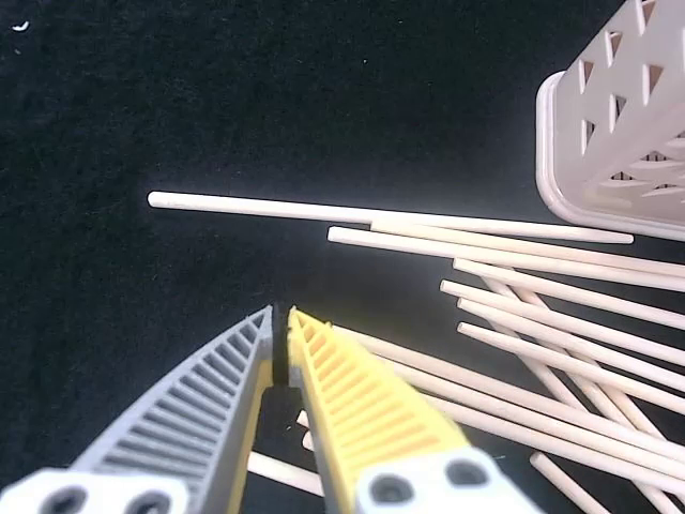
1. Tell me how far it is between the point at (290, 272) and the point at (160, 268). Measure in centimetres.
Straight line: 4.9 cm.
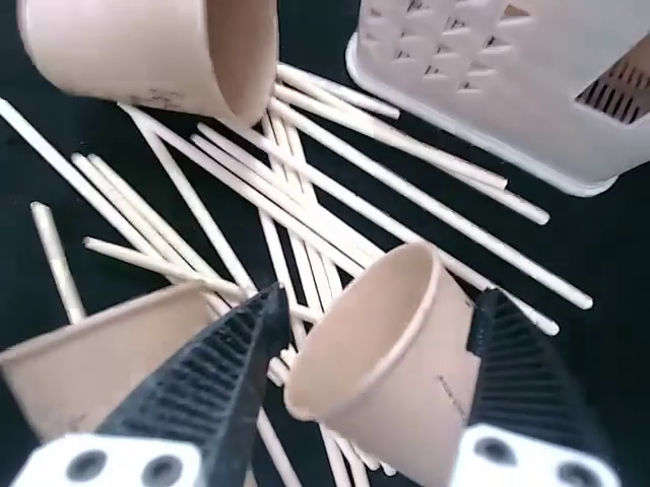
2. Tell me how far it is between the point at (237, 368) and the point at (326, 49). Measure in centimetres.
Straight line: 17.9 cm.
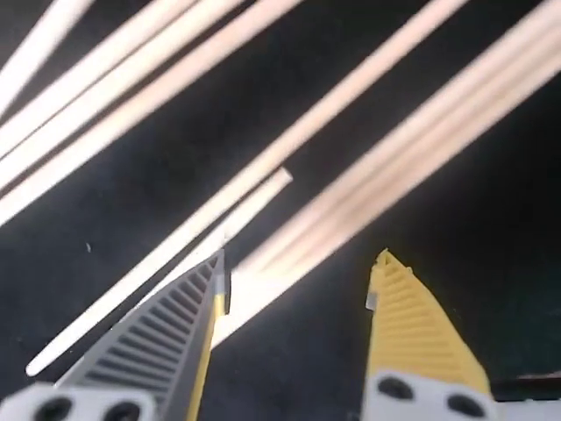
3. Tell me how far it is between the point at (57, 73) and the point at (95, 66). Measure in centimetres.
Straight line: 1.2 cm.
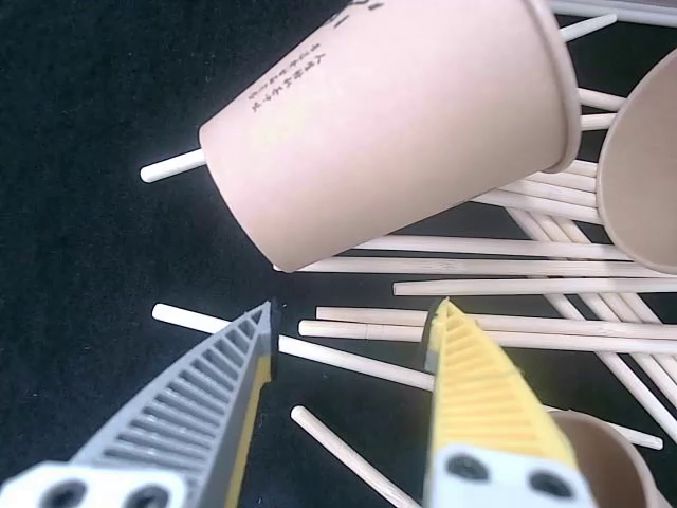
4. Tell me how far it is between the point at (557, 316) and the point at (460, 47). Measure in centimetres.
Straight line: 11.5 cm.
